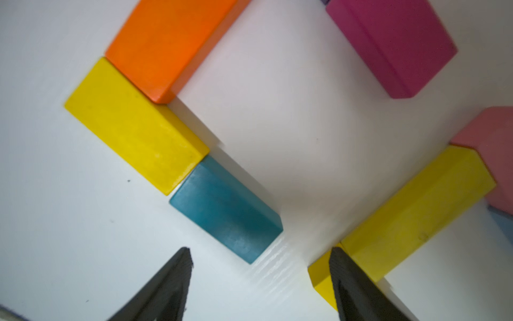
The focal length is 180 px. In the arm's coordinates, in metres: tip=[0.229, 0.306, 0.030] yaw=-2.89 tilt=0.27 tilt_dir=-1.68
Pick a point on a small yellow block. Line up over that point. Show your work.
Small yellow block: pixel (138, 126)
Spot straight below the gripper: (256, 249)
Error right in the picture ≈ -0.058 m
Error up in the picture ≈ 0.065 m
Picture right, in the arm's axes = (cos(yaw), sin(yaw)) = (cos(-2.89), sin(-2.89)) = (-0.969, -0.249)
Picture up, in the arm's axes = (-sin(yaw), cos(yaw)) = (0.249, -0.969)
Move = error right * picture right + error up * picture up = -0.058 * (-0.969, -0.249) + 0.065 * (0.249, -0.969) = (0.072, -0.049) m
New position = tip + move = (0.229, 0.306) + (0.072, -0.049) = (0.301, 0.257) m
Distance to move = sqrt(0.072^2 + (-0.049)^2) = 0.087 m
Already lined up (within 0.02 m)? 0.087 >= 0.02, so no
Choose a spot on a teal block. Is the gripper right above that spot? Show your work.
Teal block: pixel (212, 198)
Spot straight below the gripper: (256, 249)
Error right in the picture ≈ -0.024 m
Error up in the picture ≈ 0.030 m
Picture right, in the arm's axes = (cos(yaw), sin(yaw)) = (cos(-2.89), sin(-2.89)) = (-0.969, -0.249)
Picture up, in the arm's axes = (-sin(yaw), cos(yaw)) = (0.249, -0.969)
Move = error right * picture right + error up * picture up = -0.024 * (-0.969, -0.249) + 0.030 * (0.249, -0.969) = (0.031, -0.023) m
New position = tip + move = (0.229, 0.306) + (0.031, -0.023) = (0.260, 0.283) m
Distance to move = sqrt(0.031^2 + (-0.023)^2) = 0.039 m
Lined up (within 0.02 m)? 0.039 >= 0.02, so no
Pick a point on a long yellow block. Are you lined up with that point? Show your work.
Long yellow block: pixel (455, 181)
Spot straight below the gripper: (256, 249)
Error right in the picture ≈ 0.113 m
Error up in the picture ≈ 0.037 m
Picture right, in the arm's axes = (cos(yaw), sin(yaw)) = (cos(-2.89), sin(-2.89)) = (-0.969, -0.249)
Picture up, in the arm's axes = (-sin(yaw), cos(yaw)) = (0.249, -0.969)
Move = error right * picture right + error up * picture up = 0.113 * (-0.969, -0.249) + 0.037 * (0.249, -0.969) = (-0.100, -0.064) m
New position = tip + move = (0.229, 0.306) + (-0.100, -0.064) = (0.129, 0.242) m
Distance to move = sqrt((-0.100)^2 + (-0.064)^2) = 0.119 m
Lined up (within 0.02 m)? 0.119 >= 0.02, so no
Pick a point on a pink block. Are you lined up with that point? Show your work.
Pink block: pixel (398, 36)
Spot straight below the gripper: (256, 249)
Error right in the picture ≈ 0.065 m
Error up in the picture ≈ 0.105 m
Picture right, in the arm's axes = (cos(yaw), sin(yaw)) = (cos(-2.89), sin(-2.89)) = (-0.969, -0.249)
Picture up, in the arm's axes = (-sin(yaw), cos(yaw)) = (0.249, -0.969)
Move = error right * picture right + error up * picture up = 0.065 * (-0.969, -0.249) + 0.105 * (0.249, -0.969) = (-0.037, -0.118) m
New position = tip + move = (0.229, 0.306) + (-0.037, -0.118) = (0.192, 0.188) m
Distance to move = sqrt((-0.037)^2 + (-0.118)^2) = 0.124 m
Lined up (within 0.02 m)? 0.124 >= 0.02, so no
